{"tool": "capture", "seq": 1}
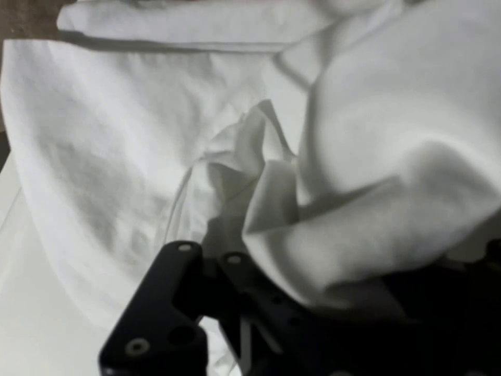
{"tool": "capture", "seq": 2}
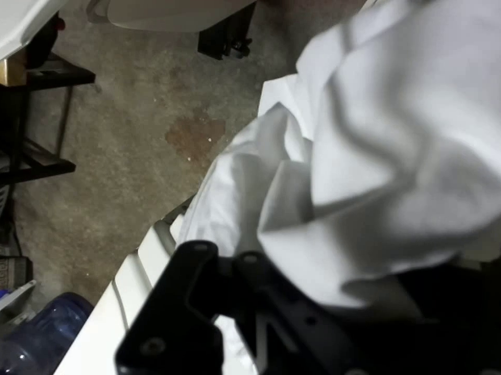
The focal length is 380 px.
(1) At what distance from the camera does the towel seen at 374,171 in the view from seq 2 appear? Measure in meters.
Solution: 0.121 m.
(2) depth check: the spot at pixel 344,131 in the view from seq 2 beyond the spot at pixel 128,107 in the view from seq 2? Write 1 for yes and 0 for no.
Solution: 0
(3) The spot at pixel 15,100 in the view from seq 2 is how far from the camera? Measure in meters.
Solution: 1.642 m.
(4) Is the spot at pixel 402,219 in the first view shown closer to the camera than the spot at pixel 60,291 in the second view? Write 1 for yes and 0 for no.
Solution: 1
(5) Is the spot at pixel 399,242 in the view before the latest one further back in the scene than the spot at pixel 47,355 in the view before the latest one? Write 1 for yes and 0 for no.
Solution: 0
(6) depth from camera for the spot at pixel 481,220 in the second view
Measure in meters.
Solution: 0.107 m.
